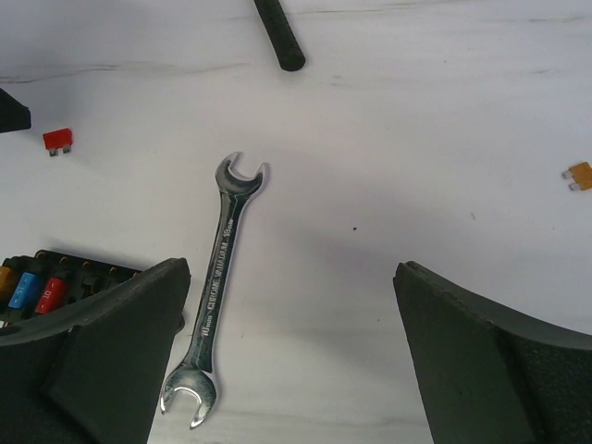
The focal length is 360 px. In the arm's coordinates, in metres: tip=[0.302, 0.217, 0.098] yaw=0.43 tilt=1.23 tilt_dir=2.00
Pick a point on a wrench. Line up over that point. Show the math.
Wrench: at (191, 378)
Going straight down, the gripper lands at: (290, 300)
Error right in the picture ≈ -0.058 m
Error up in the picture ≈ -0.046 m
Picture right, in the arm's axes = (cos(yaw), sin(yaw)) = (cos(0.43), sin(0.43)) = (0.909, 0.417)
Picture up, in the arm's axes = (-sin(yaw), cos(yaw)) = (-0.417, 0.909)
Move = error right × picture right + error up × picture up = -0.058 × (0.909, 0.417) + (-0.046) × (-0.417, 0.909) = (-0.034, -0.066) m
New position = tip + move = (0.302, 0.217) + (-0.034, -0.066) = (0.268, 0.151) m
Length of the move = √((-0.034)² + (-0.066)²) = 0.074 m
Lined up already (within 0.02 m)? 0.074 ≥ 0.02, so no
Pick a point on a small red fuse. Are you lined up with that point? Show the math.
Small red fuse: at (58, 139)
Going straight down, the gripper lands at: (290, 300)
Error right in the picture ≈ -0.171 m
Error up in the picture ≈ 0.116 m
Picture right, in the arm's axes = (cos(yaw), sin(yaw)) = (cos(0.43), sin(0.43)) = (0.909, 0.417)
Picture up, in the arm's axes = (-sin(yaw), cos(yaw)) = (-0.417, 0.909)
Move = error right × picture right + error up × picture up = -0.171 × (0.909, 0.417) + 0.116 × (-0.417, 0.909) = (-0.204, 0.034) m
New position = tip + move = (0.302, 0.217) + (-0.204, 0.034) = (0.098, 0.251) m
Length of the move = √((-0.204)² + 0.034²) = 0.207 m
Lined up (within 0.02 m)? 0.207 ≥ 0.02, so no
